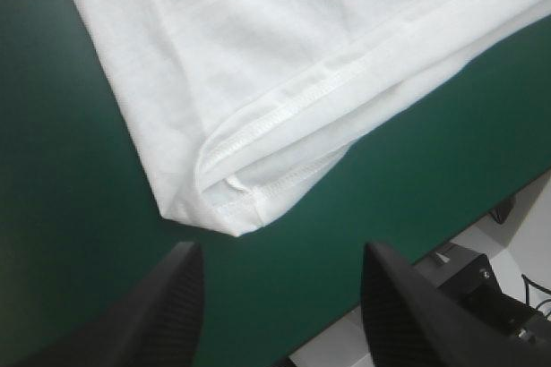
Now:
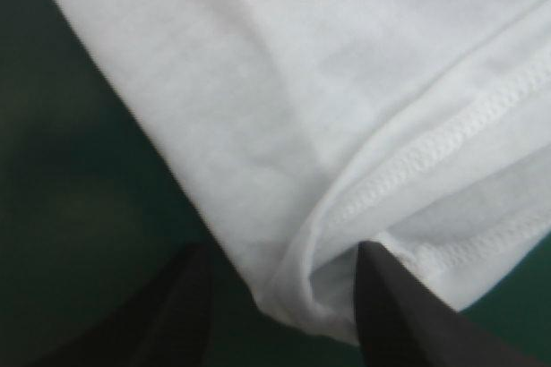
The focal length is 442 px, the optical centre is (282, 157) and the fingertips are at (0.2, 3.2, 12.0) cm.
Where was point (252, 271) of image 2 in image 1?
[162, 191]
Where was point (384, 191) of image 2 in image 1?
[235, 147]
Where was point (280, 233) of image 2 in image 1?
[179, 169]
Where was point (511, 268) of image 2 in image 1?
[299, 197]
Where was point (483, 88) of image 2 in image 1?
[282, 102]
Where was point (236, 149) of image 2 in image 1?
[161, 117]
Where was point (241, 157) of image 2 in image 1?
[163, 122]
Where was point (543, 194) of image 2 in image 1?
[309, 155]
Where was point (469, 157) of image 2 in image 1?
[276, 134]
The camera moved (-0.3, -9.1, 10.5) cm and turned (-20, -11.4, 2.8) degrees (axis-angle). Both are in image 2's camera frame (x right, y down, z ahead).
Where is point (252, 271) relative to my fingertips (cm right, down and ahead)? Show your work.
Match in image 1: (162, 191)
Lens distortion: small
Without the rotation = (162, 191) rotated by (20, 11.4, -2.8) degrees = (249, 38)
Disparity in y = 38 − 271 = -233 px
Pixels from centre = 38 − 157 = -119 px
Depth = (focal length × move down − pixels from centre × move ahead) ÷ disparity = (442 × (-9.1) − (-119) × 10.5) ÷ (-233) = (-4022.2 − (-1249.5)) ÷ (-233) = -2772.7 ÷ (-233) = 11.9 cm
Right of the camera = (x − centre x) × depth ÷ focal length = (252 − 282) × 11.9 ÷ 442 = -0.8 cm
Down from the camera = (y − centre y) × depth ÷ focal length = (271 − 157) × 11.9 ÷ 442 = 3.1 cm
From the fingertips = (right, down, depth) − fingertips = (-0.8, 3.1, 11.9) − (0.2, 3.2, 12.0) = (-1.0, -0.1, -0.1) cm
Is that point where the fingertips would close? yes
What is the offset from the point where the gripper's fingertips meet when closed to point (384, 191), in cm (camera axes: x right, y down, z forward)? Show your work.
Match in image 1: (235, 147)
Lens distortion: small
Without the rotation = (235, 147) rotated by (20, 11.4, -2.8) degrees = (319, -15)
Disparity in y = -15 − 191 = -206 px
Pixels from centre = -15 − 157 = -172 px
Depth = (focal length × move down − pixels from centre × move ahead) ÷ disparity = (442 × (-9.1) − (-172) × 10.5) ÷ (-206) = (-4022.2 − (-1806)) ÷ (-206) = -2216.2 ÷ (-206) = 10.8 cm
Right of the camera = (x − centre x) × depth ÷ focal length = (384 − 282) × 10.8 ÷ 442 = 2.5 cm
Down from the camera = (y − centre y) × depth ÷ focal length = (191 − 157) × 10.8 ÷ 442 = 0.8 cm
From the fingertips = (right, down, depth) − fingertips = (2.5, 0.8, 10.8) − (0.2, 3.2, 12.0) = (2.3, -2.4, -1.2) cm
Is that point where the fingertips would close? no
